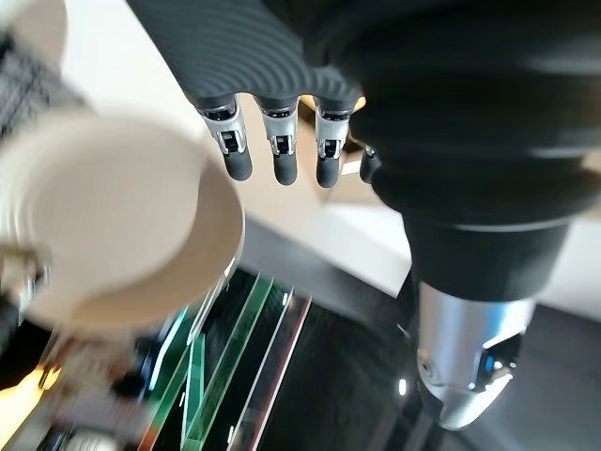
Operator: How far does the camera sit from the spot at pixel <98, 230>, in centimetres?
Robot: 26.6 centimetres
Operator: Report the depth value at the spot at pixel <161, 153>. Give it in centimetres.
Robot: 25.6 centimetres
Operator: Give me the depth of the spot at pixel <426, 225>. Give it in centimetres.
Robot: 6.9 centimetres
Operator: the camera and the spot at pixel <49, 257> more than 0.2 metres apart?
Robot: yes
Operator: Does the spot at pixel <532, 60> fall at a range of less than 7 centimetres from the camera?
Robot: yes
